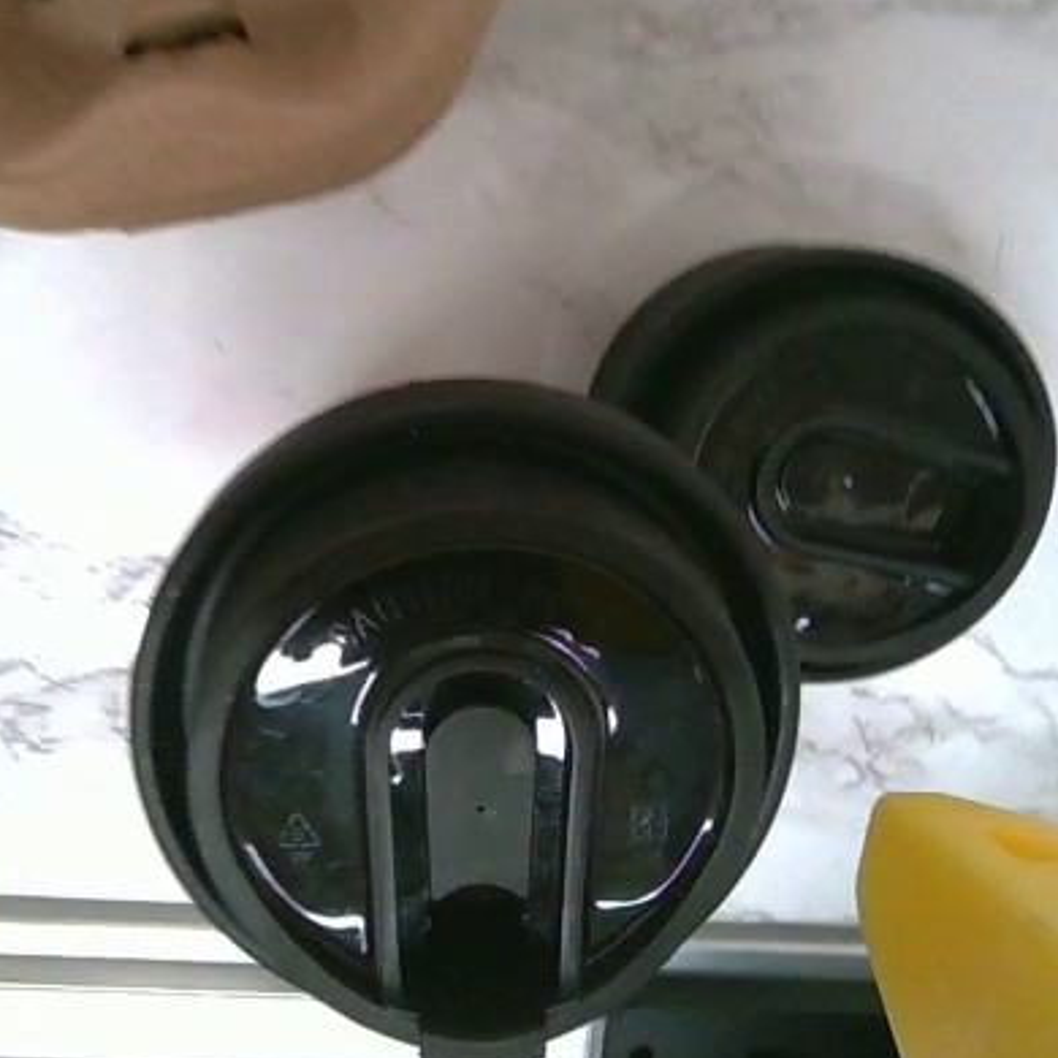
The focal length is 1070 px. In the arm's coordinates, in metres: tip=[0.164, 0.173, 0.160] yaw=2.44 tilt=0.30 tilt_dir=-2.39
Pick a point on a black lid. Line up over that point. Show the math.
Black lid: pixel (467, 674)
Where the gripper would land: (405, 691)
Error right in the image ≈ 0.007 m
Error up in the image ≈ 0.002 m
Image right, in the arm's axes = (cos(yaw), sin(yaw)) = (cos(2.44), sin(2.44)) = (-0.764, 0.645)
Image up, in the arm's axes = (-sin(yaw), cos(yaw)) = (-0.645, -0.764)
Move = error right · image right + error up · image up = 0.007 · (-0.764, 0.645) + 0.002 · (-0.645, -0.764) = (-0.007, 0.003) m
Goal = tip + move = (0.164, 0.173) + (-0.007, 0.003) = (0.157, 0.176) m
Distance to move = √((-0.007)² + 0.003²) = 0.008 m
Lined up already (within 0.02 m)? 0.008 < 0.02, so yes
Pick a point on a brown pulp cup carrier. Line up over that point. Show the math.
Brown pulp cup carrier: pixel (80, 1)
Where the gripper would land: (405, 691)
Error right in the image ≈ -0.056 m
Error up in the image ≈ 0.096 m
Image right, in the arm's axes = (cos(yaw), sin(yaw)) = (cos(2.44), sin(2.44)) = (-0.764, 0.645)
Image up, in the arm's axes = (-sin(yaw), cos(yaw)) = (-0.645, -0.764)
Move = error right · image right + error up · image up = -0.056 · (-0.764, 0.645) + 0.096 · (-0.645, -0.764) = (-0.019, -0.109) m
Goal = tip + move = (0.164, 0.173) + (-0.019, -0.109) = (0.145, 0.064) m
Distance to move = √((-0.019)² + (-0.109)²) = 0.111 m
Lined up already (within 0.02 m)? 0.111 ≥ 0.02, so no
